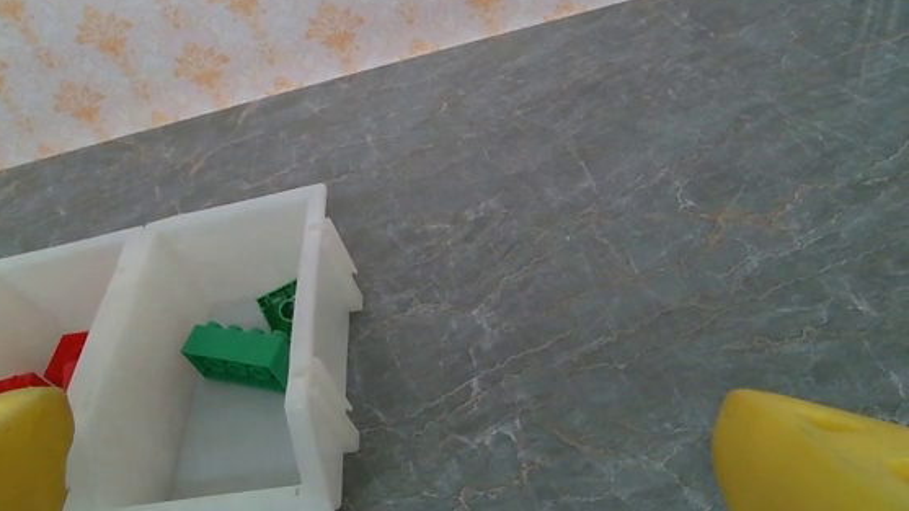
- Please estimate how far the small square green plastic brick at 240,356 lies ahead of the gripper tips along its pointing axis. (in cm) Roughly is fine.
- 21 centimeters
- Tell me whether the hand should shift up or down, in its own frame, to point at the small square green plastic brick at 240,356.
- Down
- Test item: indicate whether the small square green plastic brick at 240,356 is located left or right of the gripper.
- Left
